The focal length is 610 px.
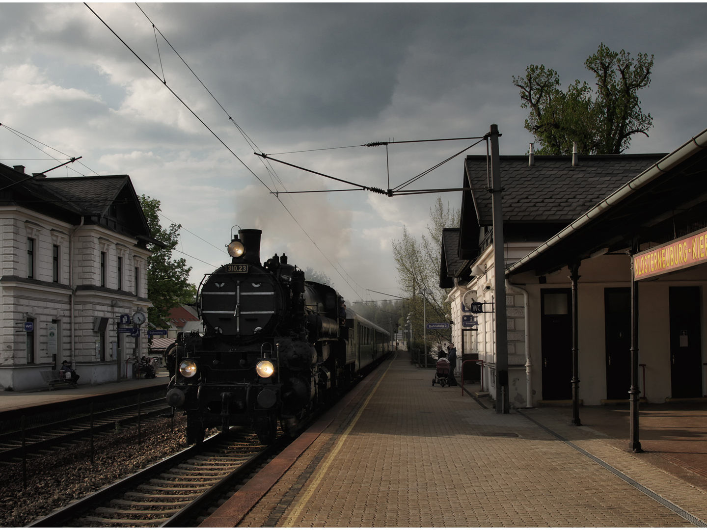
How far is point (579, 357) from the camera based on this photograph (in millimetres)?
13746

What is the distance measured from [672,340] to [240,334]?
9.71m

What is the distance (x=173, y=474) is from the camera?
7.62m

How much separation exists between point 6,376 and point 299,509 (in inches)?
745

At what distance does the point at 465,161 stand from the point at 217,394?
10.5m

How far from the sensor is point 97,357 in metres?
26.0

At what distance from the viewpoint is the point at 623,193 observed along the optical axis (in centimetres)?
656

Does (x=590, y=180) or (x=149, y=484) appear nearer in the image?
(x=149, y=484)

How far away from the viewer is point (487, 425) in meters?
11.5

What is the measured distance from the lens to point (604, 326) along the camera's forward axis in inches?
542

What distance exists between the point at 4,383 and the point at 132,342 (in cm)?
924

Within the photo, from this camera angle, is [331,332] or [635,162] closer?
[331,332]

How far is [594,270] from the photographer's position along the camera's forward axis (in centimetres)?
1359

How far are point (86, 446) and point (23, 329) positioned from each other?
42.8ft

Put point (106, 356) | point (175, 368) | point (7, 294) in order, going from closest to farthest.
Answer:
point (175, 368), point (7, 294), point (106, 356)

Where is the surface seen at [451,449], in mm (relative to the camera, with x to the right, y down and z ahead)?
(1436, 2690, 8925)

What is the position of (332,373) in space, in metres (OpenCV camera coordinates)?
(-0.51, 2.61, 14.65)

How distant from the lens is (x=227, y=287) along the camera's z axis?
33.6 feet

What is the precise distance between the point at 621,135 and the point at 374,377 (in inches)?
651

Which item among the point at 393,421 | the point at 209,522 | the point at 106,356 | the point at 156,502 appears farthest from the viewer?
the point at 106,356

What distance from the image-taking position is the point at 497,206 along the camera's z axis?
13078 mm

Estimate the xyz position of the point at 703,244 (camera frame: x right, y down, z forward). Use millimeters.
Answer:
(3432, -199, 6000)

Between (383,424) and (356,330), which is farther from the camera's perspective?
(356,330)
